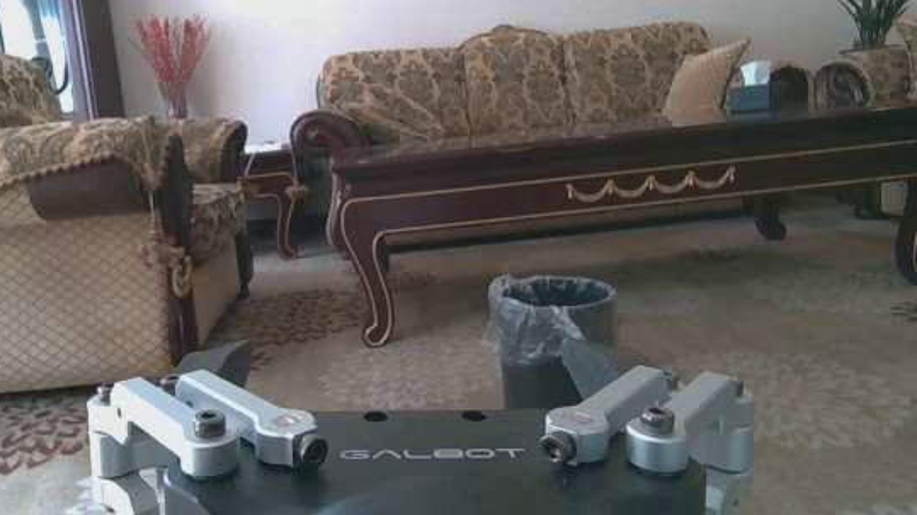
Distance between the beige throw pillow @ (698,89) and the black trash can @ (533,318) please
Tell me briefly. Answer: ~245.7 cm
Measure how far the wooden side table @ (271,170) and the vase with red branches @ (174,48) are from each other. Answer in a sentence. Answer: The distance is about 112.3 cm.
